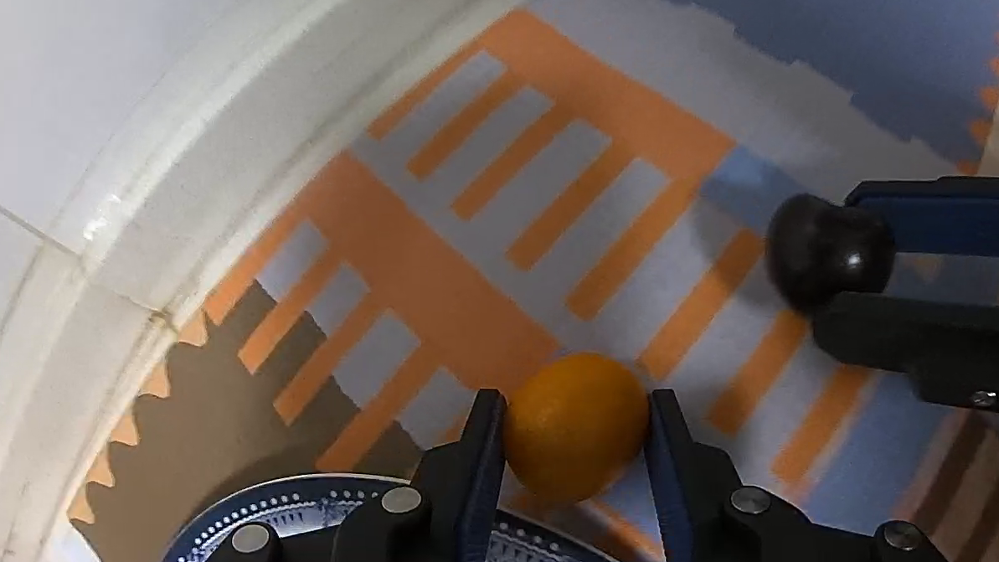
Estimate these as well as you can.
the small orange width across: 1.4in.
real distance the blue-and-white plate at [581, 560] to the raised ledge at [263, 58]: 7.3in.
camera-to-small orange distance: 4.1in.
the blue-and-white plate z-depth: 4.2in.
